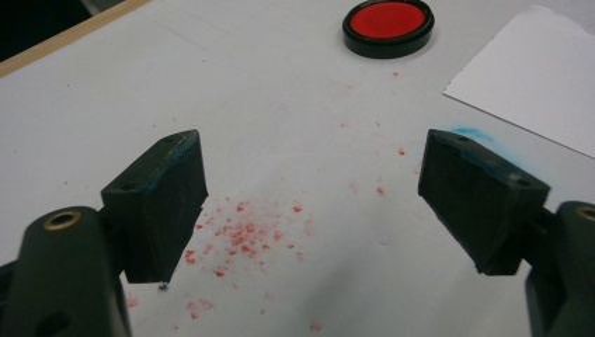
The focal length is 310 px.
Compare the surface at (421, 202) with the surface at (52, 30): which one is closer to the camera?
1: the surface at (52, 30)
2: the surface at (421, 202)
2
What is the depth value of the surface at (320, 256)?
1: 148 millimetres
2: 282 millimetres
1
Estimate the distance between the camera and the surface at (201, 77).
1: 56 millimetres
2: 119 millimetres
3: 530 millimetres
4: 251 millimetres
4
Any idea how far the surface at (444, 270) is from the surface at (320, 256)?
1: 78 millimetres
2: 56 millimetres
2
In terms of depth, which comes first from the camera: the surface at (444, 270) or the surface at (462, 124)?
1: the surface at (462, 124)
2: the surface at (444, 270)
2
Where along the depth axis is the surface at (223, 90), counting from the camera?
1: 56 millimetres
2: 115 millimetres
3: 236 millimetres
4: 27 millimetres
3
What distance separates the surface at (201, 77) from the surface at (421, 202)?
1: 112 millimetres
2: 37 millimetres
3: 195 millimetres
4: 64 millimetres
3
